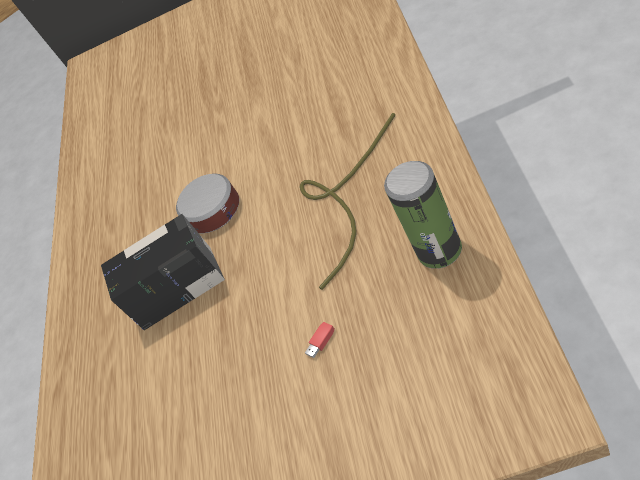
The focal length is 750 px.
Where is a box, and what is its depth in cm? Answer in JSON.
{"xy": [161, 272], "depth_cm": 92.2}
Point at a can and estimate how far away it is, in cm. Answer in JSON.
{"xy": [423, 214], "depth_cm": 78.0}
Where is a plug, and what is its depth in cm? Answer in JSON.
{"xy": [319, 339], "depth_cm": 85.0}
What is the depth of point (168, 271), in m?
0.926
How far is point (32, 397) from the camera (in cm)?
185.7
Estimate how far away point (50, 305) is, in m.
1.073
